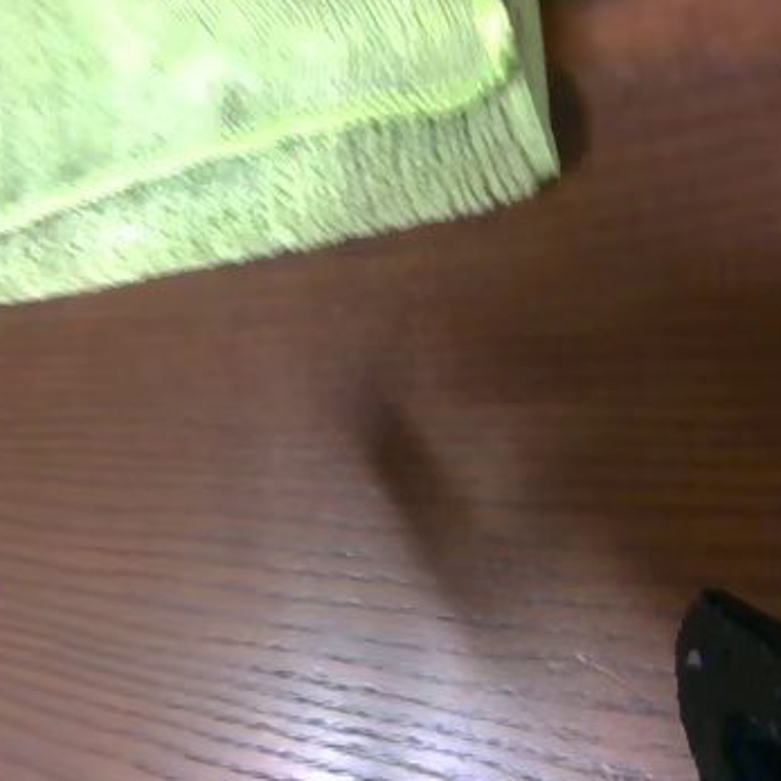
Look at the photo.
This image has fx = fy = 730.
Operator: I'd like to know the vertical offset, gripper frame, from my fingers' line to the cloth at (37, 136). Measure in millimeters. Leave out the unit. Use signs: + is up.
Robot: 49
